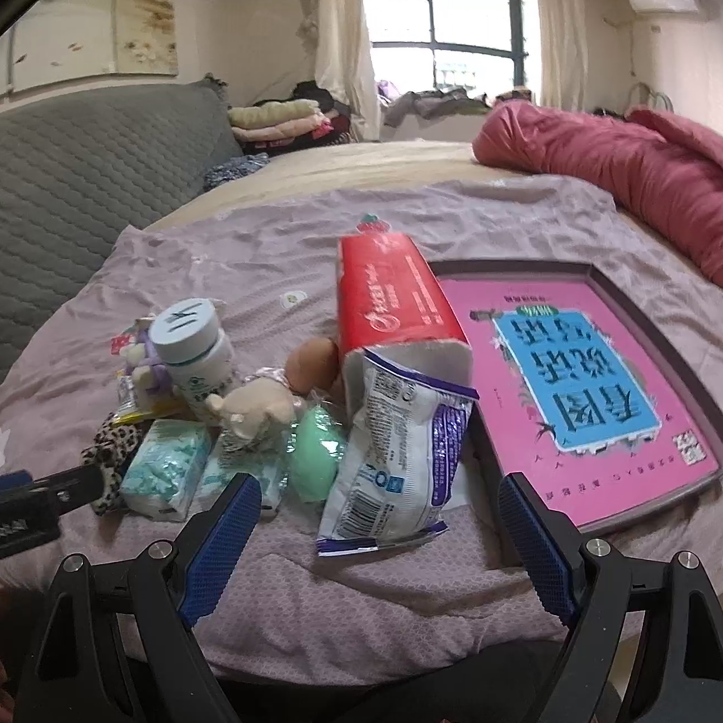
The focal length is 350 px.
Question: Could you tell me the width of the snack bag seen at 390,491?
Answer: My estimate is 5.8 centimeters.

